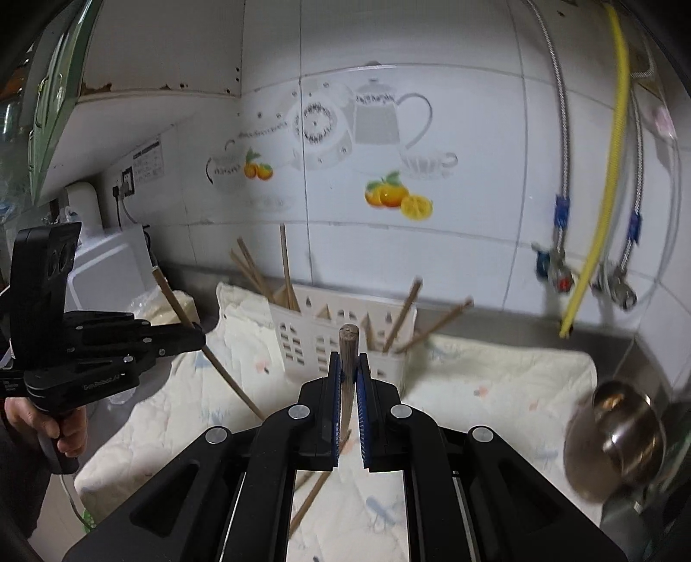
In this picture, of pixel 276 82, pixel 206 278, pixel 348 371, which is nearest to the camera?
pixel 348 371

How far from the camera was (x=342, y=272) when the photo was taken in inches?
17.59

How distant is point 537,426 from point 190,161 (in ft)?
2.622

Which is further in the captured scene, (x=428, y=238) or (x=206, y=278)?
(x=206, y=278)

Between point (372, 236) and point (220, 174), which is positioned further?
point (220, 174)

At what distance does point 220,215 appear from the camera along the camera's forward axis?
48.5cm

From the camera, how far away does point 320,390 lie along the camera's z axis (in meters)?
0.093

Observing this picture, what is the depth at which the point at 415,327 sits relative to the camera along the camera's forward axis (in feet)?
1.346

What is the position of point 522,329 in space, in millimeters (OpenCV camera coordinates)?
(277, 55, 346)

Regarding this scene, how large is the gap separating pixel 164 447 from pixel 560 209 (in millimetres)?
630

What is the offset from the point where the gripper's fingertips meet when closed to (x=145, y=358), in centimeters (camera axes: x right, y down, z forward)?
(-13.1, 0.5, 0.5)

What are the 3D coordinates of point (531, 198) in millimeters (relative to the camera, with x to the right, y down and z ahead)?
(256, -131, 281)

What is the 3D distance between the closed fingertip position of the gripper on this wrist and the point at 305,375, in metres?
0.278

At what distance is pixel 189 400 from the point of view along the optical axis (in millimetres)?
359

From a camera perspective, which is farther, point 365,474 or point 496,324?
point 496,324

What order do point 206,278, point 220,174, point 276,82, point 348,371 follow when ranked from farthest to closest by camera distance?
point 206,278 > point 220,174 > point 276,82 > point 348,371

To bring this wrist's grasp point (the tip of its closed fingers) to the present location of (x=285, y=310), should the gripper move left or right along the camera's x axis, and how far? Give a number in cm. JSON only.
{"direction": "left", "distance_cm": 7.8}

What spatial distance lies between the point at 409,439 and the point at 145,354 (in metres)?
0.164

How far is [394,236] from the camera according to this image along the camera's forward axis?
38.6 cm

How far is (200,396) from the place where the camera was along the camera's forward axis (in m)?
0.368

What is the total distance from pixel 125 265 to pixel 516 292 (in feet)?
2.573

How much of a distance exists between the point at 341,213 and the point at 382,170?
3.69 inches

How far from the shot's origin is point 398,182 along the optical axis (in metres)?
0.346

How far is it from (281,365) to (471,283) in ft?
1.114

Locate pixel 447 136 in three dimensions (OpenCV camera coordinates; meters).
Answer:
(0.136, -0.209, 0.290)

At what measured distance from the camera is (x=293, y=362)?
38.8 centimetres

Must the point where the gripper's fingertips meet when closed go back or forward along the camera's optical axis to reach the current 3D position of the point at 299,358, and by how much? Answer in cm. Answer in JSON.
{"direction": "forward", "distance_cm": 24.5}
